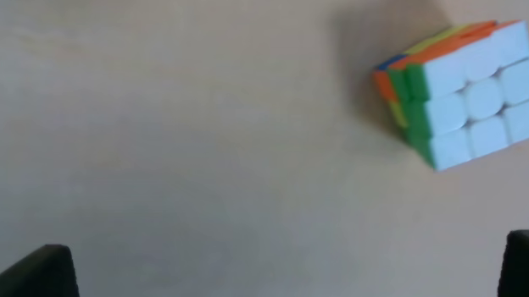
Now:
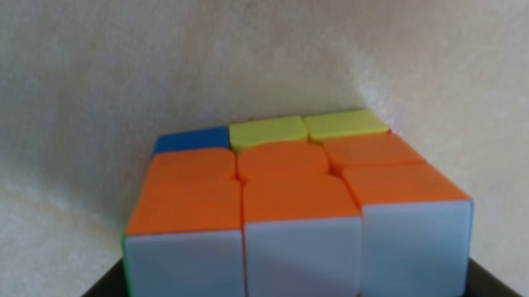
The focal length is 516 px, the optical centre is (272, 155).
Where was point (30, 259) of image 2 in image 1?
[326, 139]
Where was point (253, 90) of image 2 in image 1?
[414, 35]
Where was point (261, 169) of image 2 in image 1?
[450, 42]
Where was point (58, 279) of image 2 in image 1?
[339, 147]
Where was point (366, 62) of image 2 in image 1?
[460, 12]
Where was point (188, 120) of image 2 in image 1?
[388, 55]
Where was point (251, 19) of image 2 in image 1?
[409, 4]
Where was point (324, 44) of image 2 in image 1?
[440, 8]
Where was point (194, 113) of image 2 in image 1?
[390, 51]
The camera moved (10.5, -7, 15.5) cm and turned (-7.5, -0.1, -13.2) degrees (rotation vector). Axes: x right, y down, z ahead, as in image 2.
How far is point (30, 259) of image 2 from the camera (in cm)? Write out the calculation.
Same point in image 1: (326, 139)
Lens distortion: small
Without the rotation = (326, 139) rotated by (7.5, 0.1, 13.2) degrees = (338, 84)
Parallax in x = 338 − 30 = 308 px
Pixels from centre = 338 − 272 = 66 px
Depth = (focal length × move right − pixels from centre × move ahead) ÷ parallax = (516 × 10.5 − 66 × 15.5) ÷ 308 = (5418 − 1023) ÷ 308 = 4395 ÷ 308 = 14.3 cm
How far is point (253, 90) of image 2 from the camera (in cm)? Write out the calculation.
Same point in image 1: (414, 35)
Lens distortion: small
Without the rotation = (414, 35) rotated by (7.5, 0.1, 13.2) degrees = (453, -1)
Parallax in x = 453 − 253 = 200 px
Pixels from centre = 453 − 272 = 181 px
Depth = (focal length × move right − pixels from centre × move ahead) ÷ parallax = (516 × 10.5 − 181 × 15.5) ÷ 200 = (5418 − 2805.5) ÷ 200 = 2612.5 ÷ 200 = 13.1 cm
